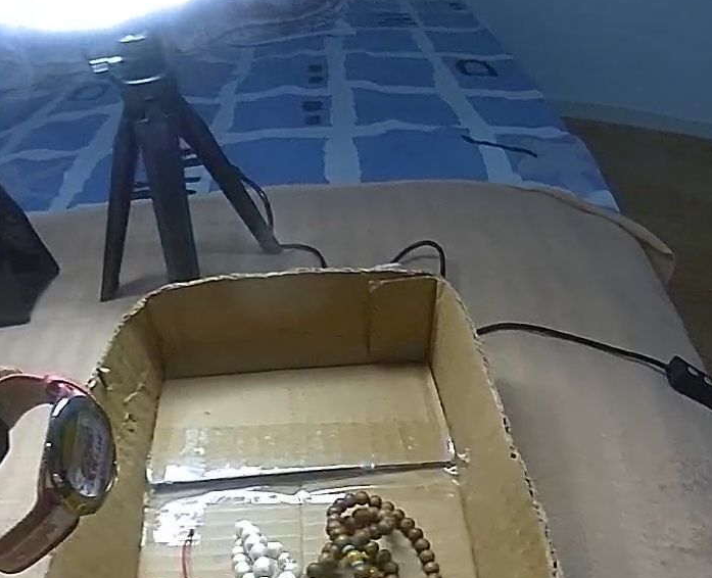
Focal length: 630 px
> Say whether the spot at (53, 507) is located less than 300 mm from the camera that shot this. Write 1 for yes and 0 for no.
1
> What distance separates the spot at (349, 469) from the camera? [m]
0.298 m
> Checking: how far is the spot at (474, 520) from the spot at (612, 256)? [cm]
28.7 cm
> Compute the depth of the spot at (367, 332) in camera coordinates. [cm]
35.1 cm
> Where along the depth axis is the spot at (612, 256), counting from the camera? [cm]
47.2 cm
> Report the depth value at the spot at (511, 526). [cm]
23.0 cm
